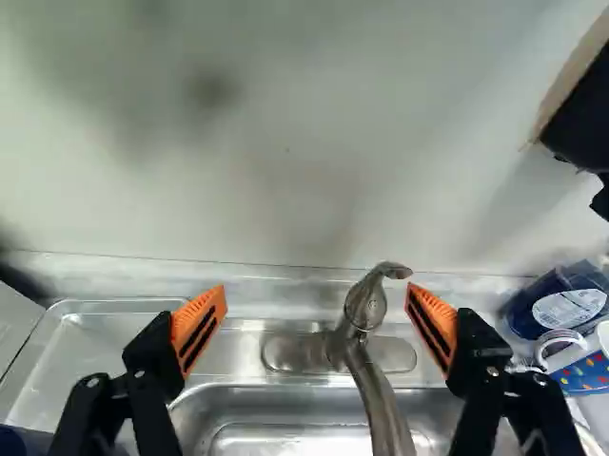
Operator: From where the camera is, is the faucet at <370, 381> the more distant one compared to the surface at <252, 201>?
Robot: no
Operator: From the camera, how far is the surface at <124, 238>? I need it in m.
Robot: Roughly 0.327 m from the viewpoint.
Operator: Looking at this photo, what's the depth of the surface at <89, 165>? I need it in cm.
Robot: Close to 24.0 cm.
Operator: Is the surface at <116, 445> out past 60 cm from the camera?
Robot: no
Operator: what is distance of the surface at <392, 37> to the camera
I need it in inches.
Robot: Approximately 6.5 in.
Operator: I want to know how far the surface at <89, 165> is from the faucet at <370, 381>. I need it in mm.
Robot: My estimate is 364 mm.
